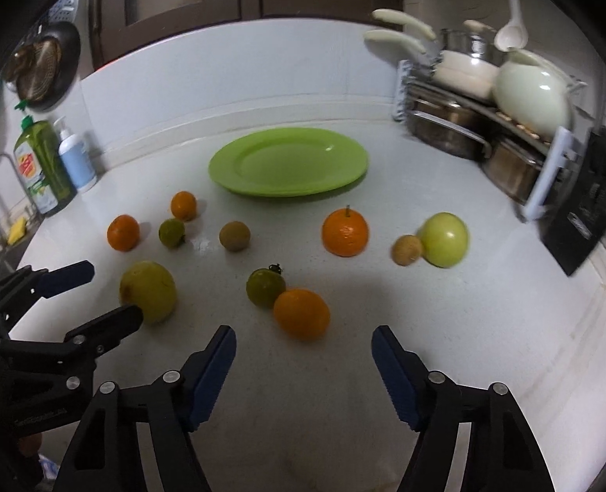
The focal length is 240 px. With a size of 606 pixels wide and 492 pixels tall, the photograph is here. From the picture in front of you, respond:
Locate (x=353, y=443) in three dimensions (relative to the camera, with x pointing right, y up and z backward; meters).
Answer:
(0.030, -0.116, -0.105)

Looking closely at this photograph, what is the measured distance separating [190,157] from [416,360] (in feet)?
1.439

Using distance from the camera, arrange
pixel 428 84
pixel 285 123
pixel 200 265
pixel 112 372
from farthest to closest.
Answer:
pixel 285 123 → pixel 428 84 → pixel 200 265 → pixel 112 372

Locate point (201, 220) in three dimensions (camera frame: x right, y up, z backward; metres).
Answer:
(-0.112, 0.029, -0.250)

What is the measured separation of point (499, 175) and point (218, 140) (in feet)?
1.738

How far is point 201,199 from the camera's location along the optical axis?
279mm

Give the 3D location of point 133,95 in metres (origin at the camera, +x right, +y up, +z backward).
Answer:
(-0.352, 0.323, -0.336)

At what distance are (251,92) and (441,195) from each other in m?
0.411

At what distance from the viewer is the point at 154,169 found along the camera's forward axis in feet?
1.198

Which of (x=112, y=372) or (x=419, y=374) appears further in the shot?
(x=112, y=372)

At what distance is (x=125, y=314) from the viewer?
0.105 metres

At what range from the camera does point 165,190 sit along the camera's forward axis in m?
0.305

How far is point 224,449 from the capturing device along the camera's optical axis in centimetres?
10.2

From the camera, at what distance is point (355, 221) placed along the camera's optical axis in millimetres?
191

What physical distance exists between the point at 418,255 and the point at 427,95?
0.365 m

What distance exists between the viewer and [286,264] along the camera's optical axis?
20.4 centimetres

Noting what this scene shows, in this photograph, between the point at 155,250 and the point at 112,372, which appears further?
the point at 155,250

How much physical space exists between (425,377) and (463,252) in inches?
5.95

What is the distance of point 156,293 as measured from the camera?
14.5 centimetres

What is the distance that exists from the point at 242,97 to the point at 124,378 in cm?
51.0

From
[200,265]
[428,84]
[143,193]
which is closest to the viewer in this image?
[200,265]

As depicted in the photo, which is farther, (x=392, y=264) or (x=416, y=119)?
(x=416, y=119)

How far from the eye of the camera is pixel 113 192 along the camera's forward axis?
327 mm
